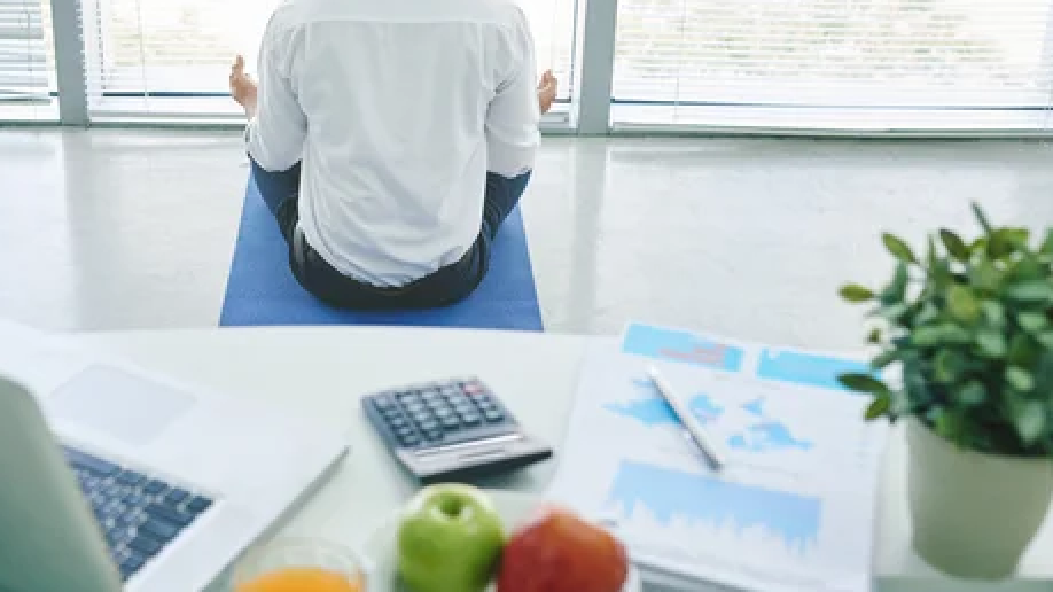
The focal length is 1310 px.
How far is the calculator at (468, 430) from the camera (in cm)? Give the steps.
Edge pixels: (361, 400), (551, 454)
Physical span across the line of sight ≈ 17.6 cm
Span in pixels = sqrt((551 - 361)^2 + (454 - 400)^2) = 198 px
Distance = focal length * physical span / span in pixels = 1310 * 17.6 / 198 = 116.4 cm
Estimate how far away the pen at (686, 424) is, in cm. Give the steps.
Edge pixels: (648, 368), (721, 469)
Physical span across the line of sight ≈ 11.2 cm
Span in pixels = sqrt((721 - 648)^2 + (469 - 368)^2) = 125 px
Distance = focal length * physical span / span in pixels = 1310 * 11.2 / 125 = 117.4 cm
